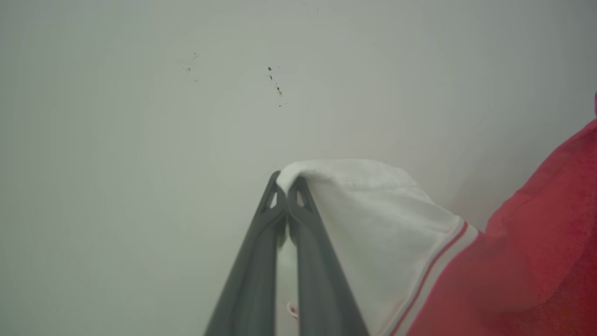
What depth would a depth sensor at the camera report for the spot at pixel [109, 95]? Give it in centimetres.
27.4 cm
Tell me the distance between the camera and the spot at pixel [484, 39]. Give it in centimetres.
34.3 cm
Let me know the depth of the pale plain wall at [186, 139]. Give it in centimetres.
28.2 cm
